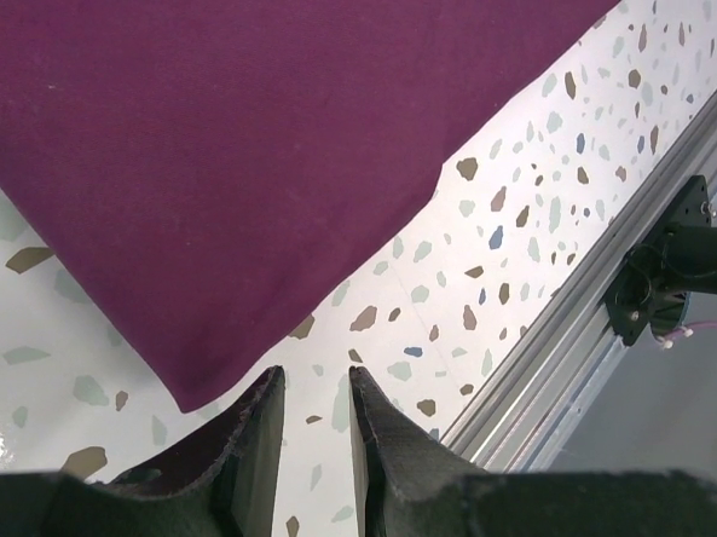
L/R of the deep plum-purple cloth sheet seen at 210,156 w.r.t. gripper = left
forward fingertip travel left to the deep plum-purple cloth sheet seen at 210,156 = 7.7 cm
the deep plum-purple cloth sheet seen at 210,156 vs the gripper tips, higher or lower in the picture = higher
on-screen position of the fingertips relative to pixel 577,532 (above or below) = above
